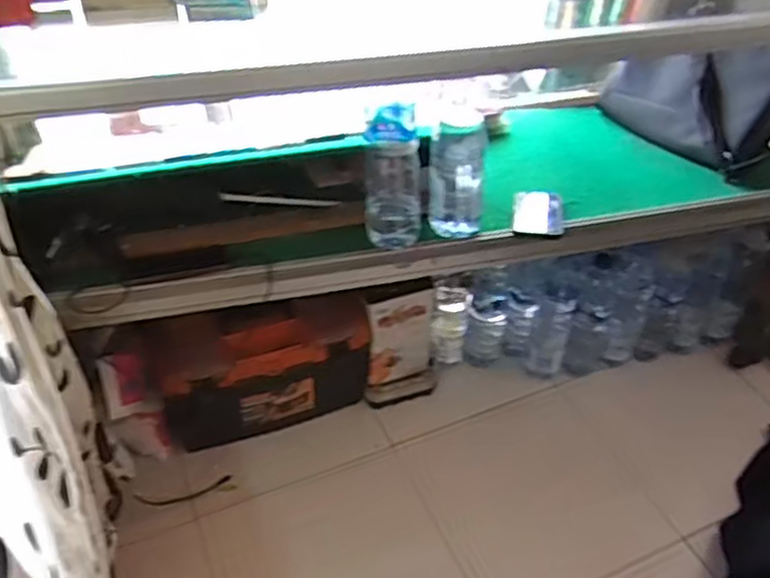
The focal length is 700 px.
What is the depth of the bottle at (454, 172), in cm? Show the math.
Opposite edges: (461, 107), (452, 238)
True span: about 22.0 cm
Span in the image = sqrt((461 - 452)^2 + (238 - 107)^2) = 131 px
Depth = focal length * true span / span in the image = 700 * 22.0 / 131 = 117.6 cm
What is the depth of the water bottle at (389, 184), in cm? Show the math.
Opposite edges: (392, 102), (392, 249)
True span: about 23.8 cm
Span in the image = 249 - 102 = 147 px
Depth = focal length * true span / span in the image = 700 * 23.8 / 147 = 113.3 cm
